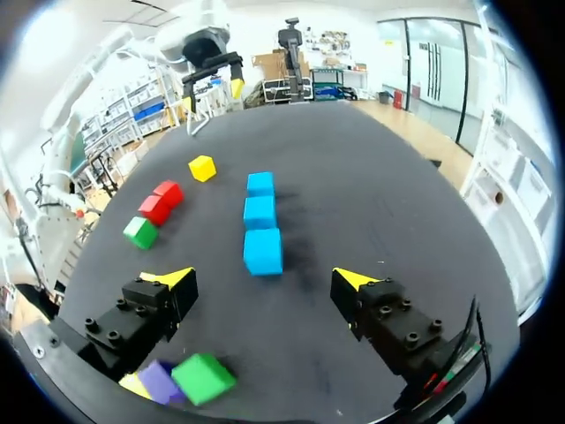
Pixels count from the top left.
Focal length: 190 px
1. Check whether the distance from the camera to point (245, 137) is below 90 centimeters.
yes
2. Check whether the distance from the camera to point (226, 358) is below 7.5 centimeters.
no
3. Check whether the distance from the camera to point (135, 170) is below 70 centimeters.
yes
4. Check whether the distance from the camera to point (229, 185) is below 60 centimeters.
yes
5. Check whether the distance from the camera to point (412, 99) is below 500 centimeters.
yes
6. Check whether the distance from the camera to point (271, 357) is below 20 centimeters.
yes
